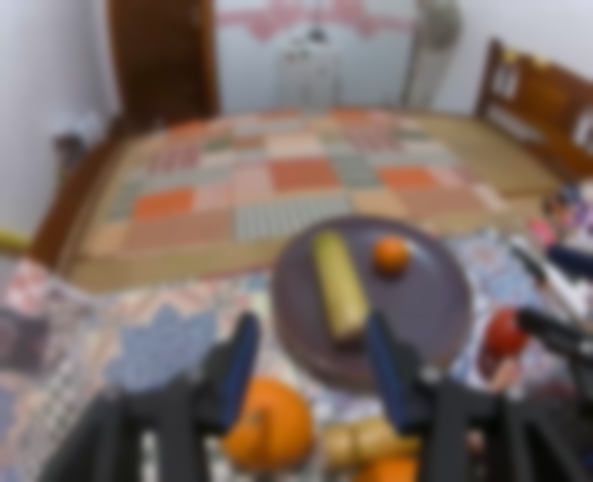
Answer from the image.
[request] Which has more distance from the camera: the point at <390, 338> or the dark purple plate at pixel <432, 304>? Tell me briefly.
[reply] It would be the dark purple plate at pixel <432, 304>.
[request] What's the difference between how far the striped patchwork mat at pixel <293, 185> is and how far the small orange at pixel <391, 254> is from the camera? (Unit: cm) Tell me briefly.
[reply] Estimated 48.9cm.
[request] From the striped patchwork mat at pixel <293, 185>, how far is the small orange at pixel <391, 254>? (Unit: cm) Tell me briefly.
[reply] Best guess: 52.3cm.
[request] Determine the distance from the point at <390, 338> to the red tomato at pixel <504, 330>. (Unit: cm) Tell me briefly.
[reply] Straight line: 18.4cm.
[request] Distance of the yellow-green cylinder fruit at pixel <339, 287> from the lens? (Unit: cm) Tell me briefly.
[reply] The camera is 23.8cm from the yellow-green cylinder fruit at pixel <339, 287>.
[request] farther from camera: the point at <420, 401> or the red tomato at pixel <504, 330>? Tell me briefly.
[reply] It would be the red tomato at pixel <504, 330>.
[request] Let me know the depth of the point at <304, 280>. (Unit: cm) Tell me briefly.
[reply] That's 27.7cm.
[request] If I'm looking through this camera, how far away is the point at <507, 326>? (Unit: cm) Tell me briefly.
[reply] Around 19.6cm.
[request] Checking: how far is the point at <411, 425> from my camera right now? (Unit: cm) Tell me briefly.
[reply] I'd say 6.0cm.
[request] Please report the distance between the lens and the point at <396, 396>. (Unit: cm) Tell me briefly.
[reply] 6.9cm or so.
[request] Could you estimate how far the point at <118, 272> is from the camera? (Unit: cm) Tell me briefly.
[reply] Close to 54.6cm.
